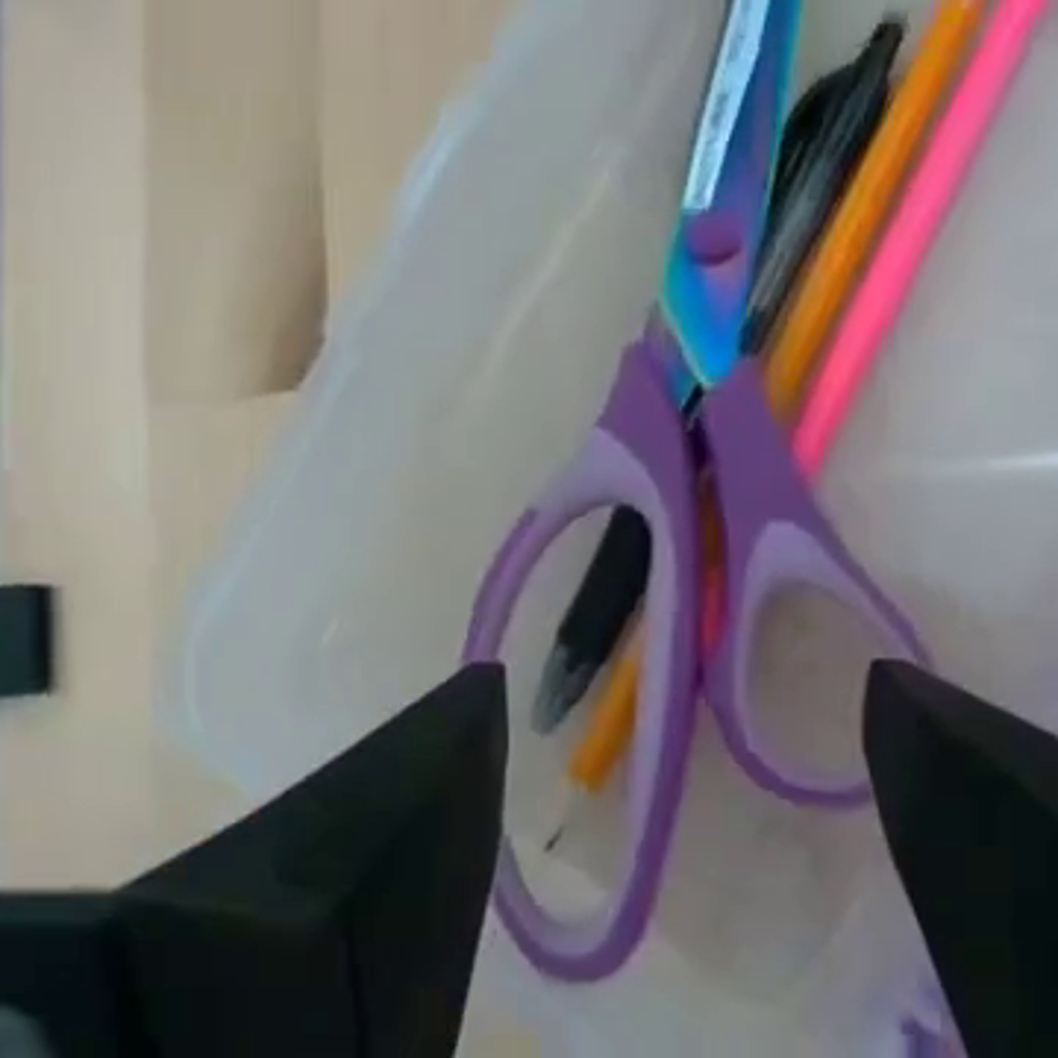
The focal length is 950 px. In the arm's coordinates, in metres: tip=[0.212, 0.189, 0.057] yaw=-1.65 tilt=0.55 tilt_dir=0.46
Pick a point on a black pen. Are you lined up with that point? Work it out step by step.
Black pen: pixel (827, 133)
Spot straight below the gripper: (758, 674)
Error right in the picture ≈ 0.014 m
Error up in the picture ≈ 0.095 m
Picture right, in the arm's axes = (cos(yaw), sin(yaw)) = (cos(-1.65), sin(-1.65)) = (-0.079, -0.997)
Picture up, in the arm's axes = (-sin(yaw), cos(yaw)) = (0.997, -0.079)
Move = error right × picture right + error up × picture up = 0.014 × (-0.079, -0.997) + 0.095 × (0.997, -0.079) = (0.094, -0.021) m
Target = tip + move = (0.212, 0.189) + (0.094, -0.021) = (0.306, 0.168) m
Length of the move = √(0.094² + (-0.021)²) = 0.096 m
Lined up (within 0.02 m)? 0.096 ≥ 0.02, so no
